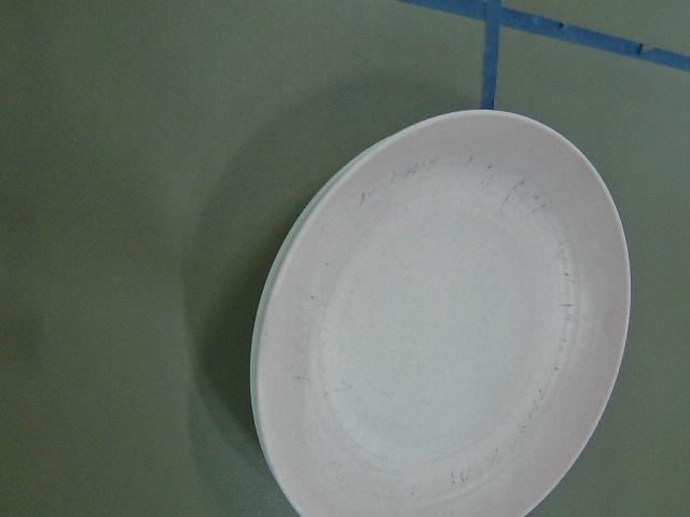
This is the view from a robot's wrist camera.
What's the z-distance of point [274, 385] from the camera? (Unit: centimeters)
Close to 21.3 cm.
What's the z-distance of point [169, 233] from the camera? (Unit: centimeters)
Close to 21.3 cm.
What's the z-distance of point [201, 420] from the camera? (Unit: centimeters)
Close to 22.8 cm.
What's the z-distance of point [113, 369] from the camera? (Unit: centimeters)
Close to 21.0 cm.
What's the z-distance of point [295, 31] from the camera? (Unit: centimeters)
Close to 22.5 cm.
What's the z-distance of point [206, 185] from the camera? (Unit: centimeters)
Close to 21.6 cm.
